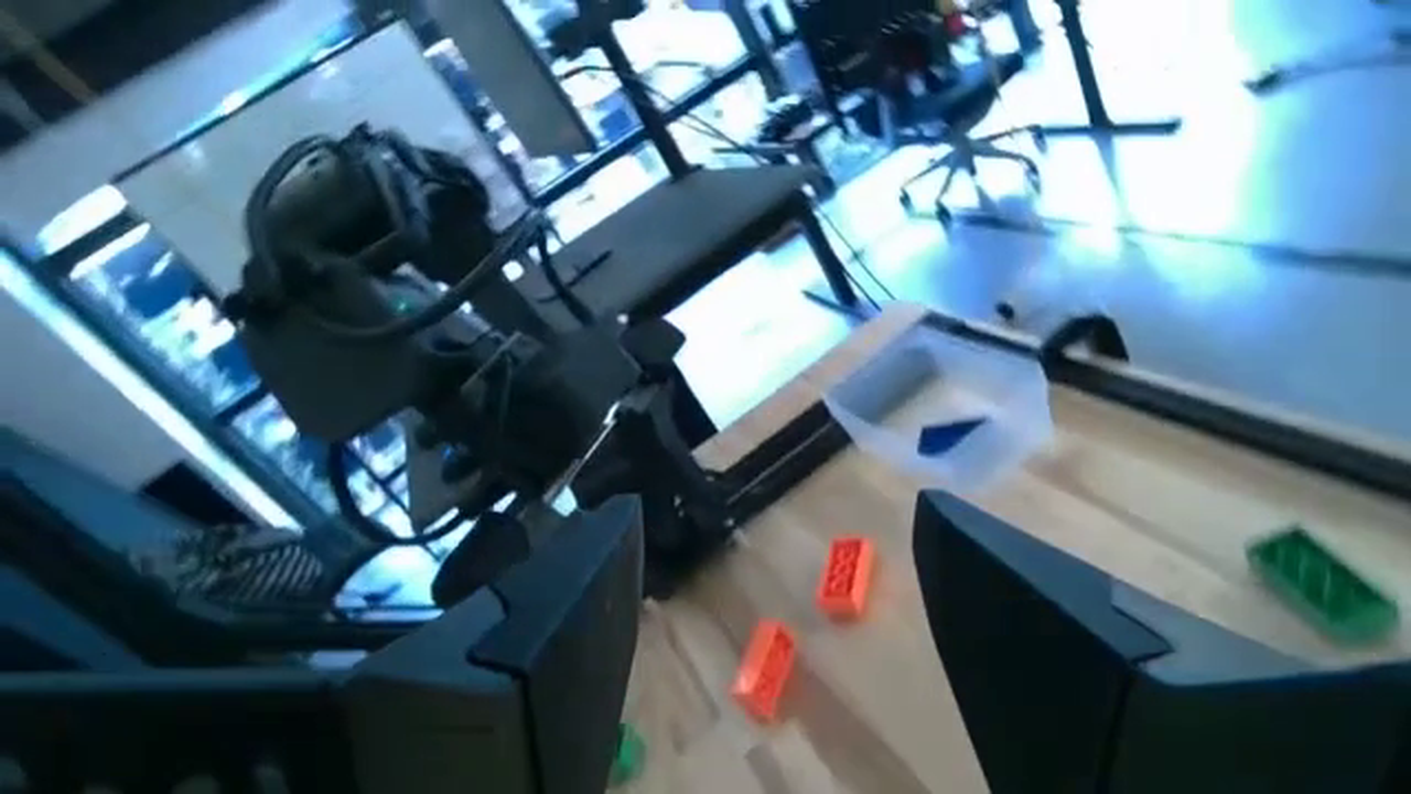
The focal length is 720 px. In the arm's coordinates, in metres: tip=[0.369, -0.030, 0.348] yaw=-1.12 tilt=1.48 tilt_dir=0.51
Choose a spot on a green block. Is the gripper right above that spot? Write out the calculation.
Green block: at (1301, 570)
Going straight down, the gripper lands: below the image
Gap right in the image ≈ 0.178 m
Gap up in the image ≈ 0.225 m
Image right, in the arm's axes = (cos(yaw), sin(yaw)) = (cos(-1.12), sin(-1.12)) = (0.436, -0.900)
Image up, in the arm's axes = (-sin(yaw), cos(yaw)) = (0.900, 0.436)
Move = gap right · image right + gap up · image up = 0.178 · (0.436, -0.900) + 0.225 · (0.900, 0.436) = (0.280, -0.062) m
Target = tip + move = (0.369, -0.030) + (0.280, -0.062) = (0.649, -0.092) m
Length of the move = √(0.280² + (-0.062)²) = 0.287 m
Lined up (within 0.02 m)? 0.287 ≥ 0.02, so no
